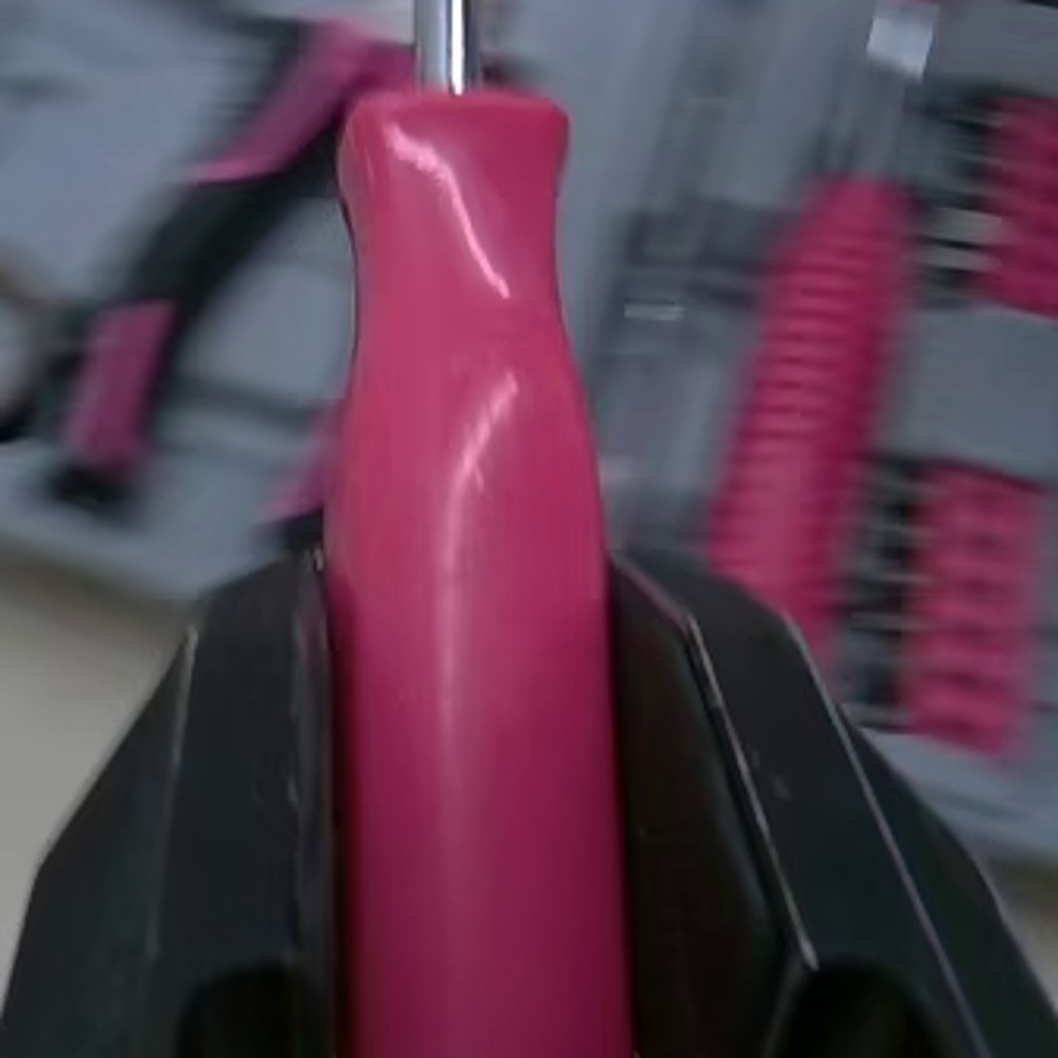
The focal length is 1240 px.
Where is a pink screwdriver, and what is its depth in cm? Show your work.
Location: (478, 685)
Edges: (329, 609), (608, 601)
Apparent size = √((608 - 329)² + (609 - 601)²) = 279 px
Real size ≈ 1.9 cm
Distance = focal length × real size / apparent size = 1240 × 1.9 / 279 = 8.4 cm
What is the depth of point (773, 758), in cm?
6.5
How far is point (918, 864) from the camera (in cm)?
6.1
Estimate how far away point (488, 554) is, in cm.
8.1
